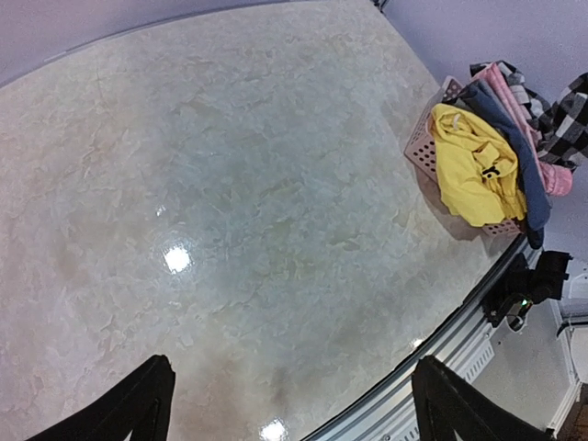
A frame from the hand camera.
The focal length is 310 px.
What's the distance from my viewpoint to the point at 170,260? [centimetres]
About 37.2 centimetres.
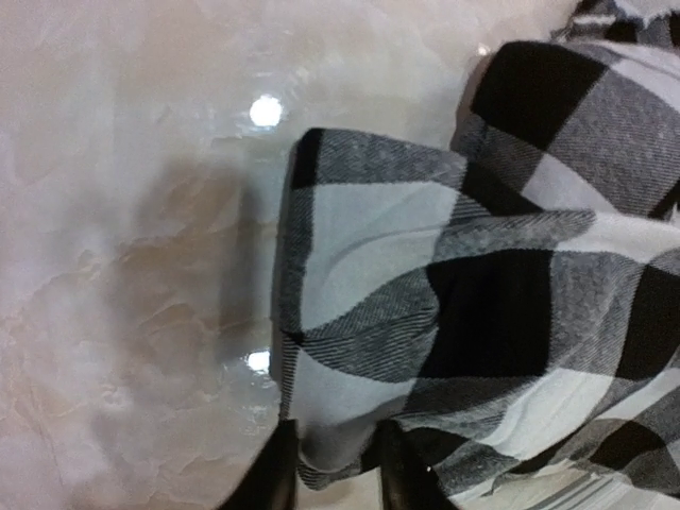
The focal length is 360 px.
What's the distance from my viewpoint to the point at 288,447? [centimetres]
About 7.7 centimetres.
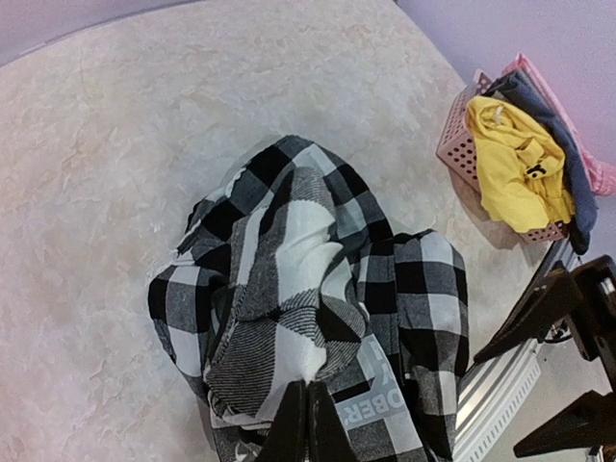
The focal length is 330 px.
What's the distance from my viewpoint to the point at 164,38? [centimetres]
About 39.1 centimetres.
